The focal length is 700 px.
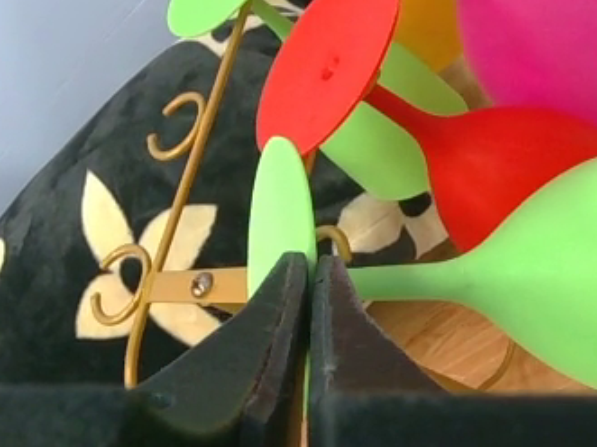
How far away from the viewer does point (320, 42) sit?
24.0 centimetres

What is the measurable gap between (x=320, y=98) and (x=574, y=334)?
0.352 feet

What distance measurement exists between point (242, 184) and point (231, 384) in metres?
0.421

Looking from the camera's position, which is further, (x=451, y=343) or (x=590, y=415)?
(x=451, y=343)

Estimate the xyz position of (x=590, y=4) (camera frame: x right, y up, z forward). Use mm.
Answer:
(126, 94, 289)

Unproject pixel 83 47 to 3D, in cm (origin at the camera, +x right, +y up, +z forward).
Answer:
(-21.8, 18.0, 72.0)

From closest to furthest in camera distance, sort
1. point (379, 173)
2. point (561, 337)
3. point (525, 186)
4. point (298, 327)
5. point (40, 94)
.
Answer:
point (298, 327) → point (561, 337) → point (525, 186) → point (379, 173) → point (40, 94)

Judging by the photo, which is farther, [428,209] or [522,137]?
[428,209]

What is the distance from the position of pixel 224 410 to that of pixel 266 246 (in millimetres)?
101

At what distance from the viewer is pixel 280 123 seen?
0.246m

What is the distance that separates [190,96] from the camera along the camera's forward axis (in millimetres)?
533

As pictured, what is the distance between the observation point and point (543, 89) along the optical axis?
293mm

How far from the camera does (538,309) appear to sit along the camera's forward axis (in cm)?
17.9

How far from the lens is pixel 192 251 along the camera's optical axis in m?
0.513

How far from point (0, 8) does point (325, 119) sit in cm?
56.6

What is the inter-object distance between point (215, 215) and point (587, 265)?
35.8cm

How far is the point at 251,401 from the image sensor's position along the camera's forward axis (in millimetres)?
76

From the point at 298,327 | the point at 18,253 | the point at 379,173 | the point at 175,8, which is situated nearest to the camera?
the point at 298,327

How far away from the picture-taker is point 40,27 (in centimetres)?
69.5

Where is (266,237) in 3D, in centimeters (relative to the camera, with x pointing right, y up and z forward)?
(-0.8, -0.3, 17.4)

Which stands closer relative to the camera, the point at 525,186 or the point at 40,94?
the point at 525,186

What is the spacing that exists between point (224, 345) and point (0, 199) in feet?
2.724

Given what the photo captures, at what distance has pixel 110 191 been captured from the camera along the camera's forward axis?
55.2 cm
